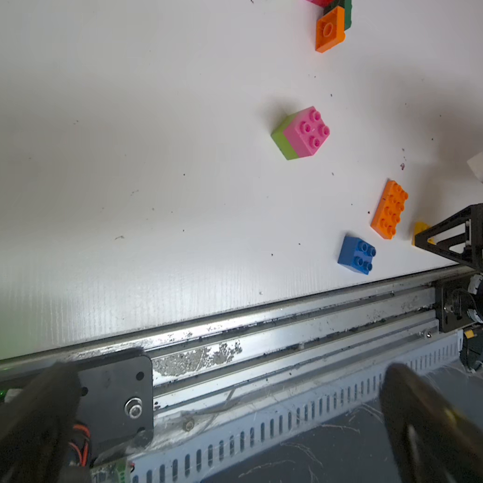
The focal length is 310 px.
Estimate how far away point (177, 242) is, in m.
0.267
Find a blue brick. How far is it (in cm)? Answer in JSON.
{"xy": [357, 252], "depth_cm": 34.5}
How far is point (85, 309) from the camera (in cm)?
23.4
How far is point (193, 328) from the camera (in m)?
0.271
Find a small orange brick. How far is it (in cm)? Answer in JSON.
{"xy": [391, 206], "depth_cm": 38.6}
